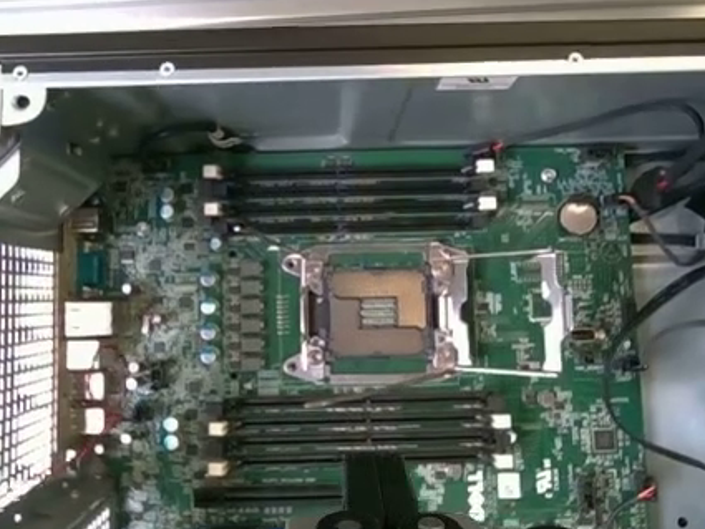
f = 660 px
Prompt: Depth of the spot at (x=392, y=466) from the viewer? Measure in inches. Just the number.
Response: 5.6

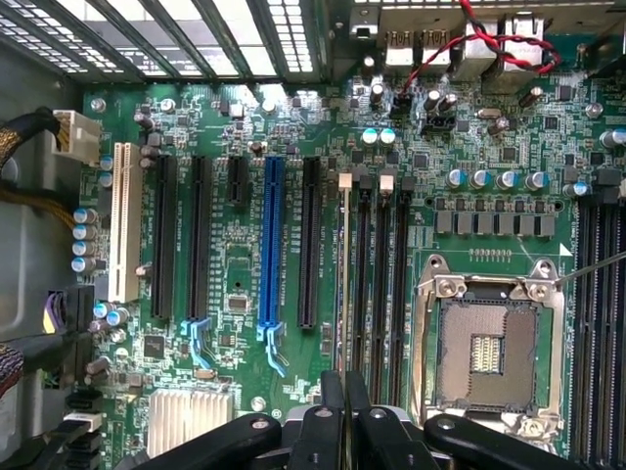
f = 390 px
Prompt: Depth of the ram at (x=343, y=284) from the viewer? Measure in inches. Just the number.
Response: 8.0

